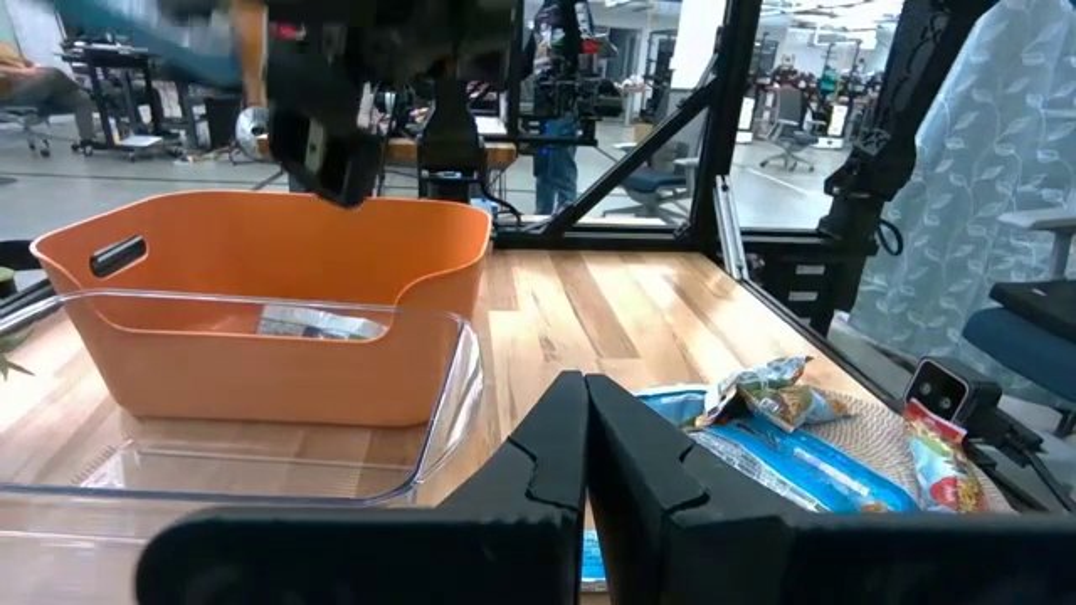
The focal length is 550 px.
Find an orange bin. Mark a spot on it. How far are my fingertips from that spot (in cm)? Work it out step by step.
Where the fingertips would meet: at (593, 403), depth ≈ 11.0 cm
Orange bin: at (390, 254), depth ≈ 51.0 cm
Ahead = object depth - fingertip depth = 51.0 - 11.0 = 40.0 cm
Right of the fingertips ≈ -15.2 cm
Down from the fingertips ≈ -6.9 cm
Distance = sqrt(ahead^2 + right^2 + down^2) = sqrt(40.0^2 + (-15.2)^2 + (-6.9)^2) = 43.3 cm
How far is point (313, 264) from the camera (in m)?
0.515
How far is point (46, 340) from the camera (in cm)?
46.4
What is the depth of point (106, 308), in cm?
38.1
